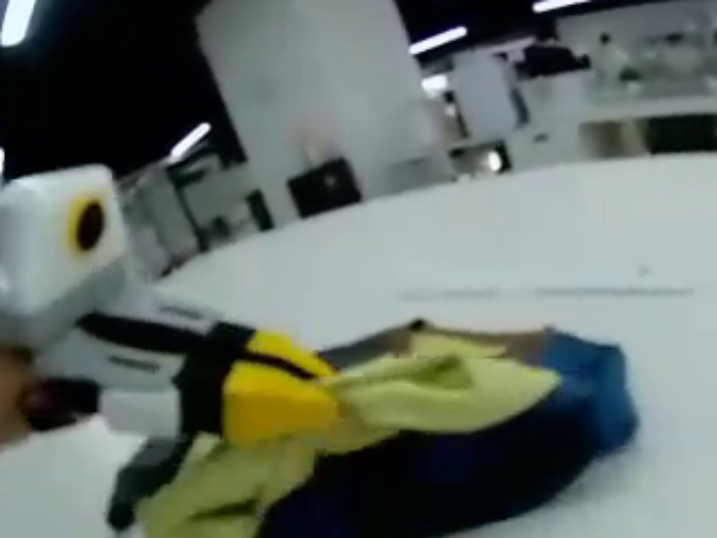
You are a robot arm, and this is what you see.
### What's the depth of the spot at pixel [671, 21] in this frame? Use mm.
Approximately 4279 mm.

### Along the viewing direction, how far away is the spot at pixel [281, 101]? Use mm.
Around 2846 mm.

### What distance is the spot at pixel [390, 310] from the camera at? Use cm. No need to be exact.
Roughly 48 cm.

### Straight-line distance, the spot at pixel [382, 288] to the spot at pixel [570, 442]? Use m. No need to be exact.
approx 0.39 m

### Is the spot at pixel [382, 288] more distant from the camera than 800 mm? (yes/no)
no

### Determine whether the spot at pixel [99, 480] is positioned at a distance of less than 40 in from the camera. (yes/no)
yes

